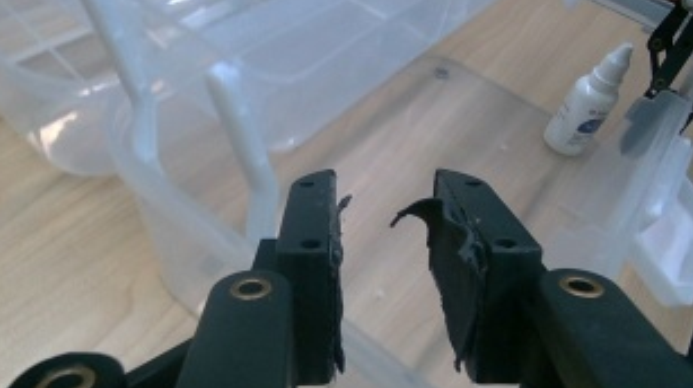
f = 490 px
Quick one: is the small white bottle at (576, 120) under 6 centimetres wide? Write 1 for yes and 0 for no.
1
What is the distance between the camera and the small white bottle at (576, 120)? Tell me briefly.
The depth of the small white bottle at (576, 120) is 33.8 centimetres.
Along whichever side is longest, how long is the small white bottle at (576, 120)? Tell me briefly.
The actual length of the small white bottle at (576, 120) is close to 8.2 centimetres.
